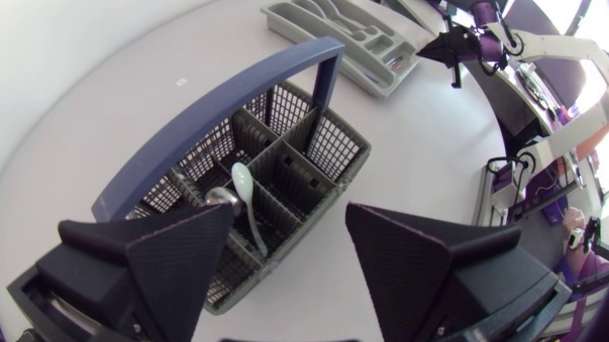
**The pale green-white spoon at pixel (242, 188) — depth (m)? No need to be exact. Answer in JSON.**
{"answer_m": 0.19}

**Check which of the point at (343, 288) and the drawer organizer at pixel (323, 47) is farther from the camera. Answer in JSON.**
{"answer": "point at (343, 288)"}

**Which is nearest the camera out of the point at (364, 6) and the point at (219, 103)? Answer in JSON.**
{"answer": "point at (219, 103)"}

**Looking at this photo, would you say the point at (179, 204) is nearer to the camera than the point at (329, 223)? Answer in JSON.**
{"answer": true}

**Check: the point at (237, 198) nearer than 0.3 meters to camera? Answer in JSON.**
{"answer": true}

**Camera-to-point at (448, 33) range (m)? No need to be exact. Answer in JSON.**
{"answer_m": 0.33}

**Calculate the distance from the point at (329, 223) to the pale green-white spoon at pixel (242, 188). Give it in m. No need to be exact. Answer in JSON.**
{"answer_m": 0.16}

